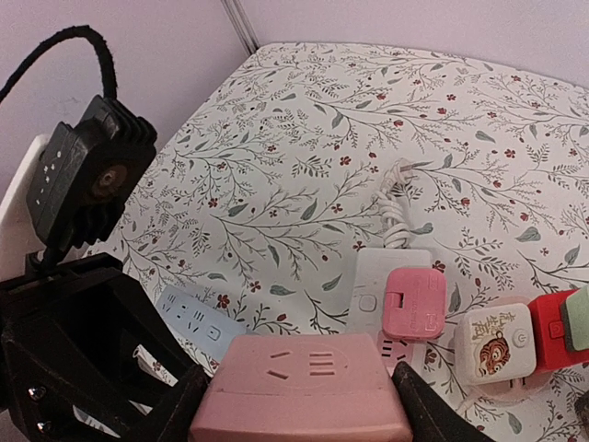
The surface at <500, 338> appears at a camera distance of 183 mm.
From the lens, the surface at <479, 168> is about 357 mm away.
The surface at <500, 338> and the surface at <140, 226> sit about 530 mm from each other.
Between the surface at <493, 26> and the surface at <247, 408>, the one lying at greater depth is the surface at <493, 26>.
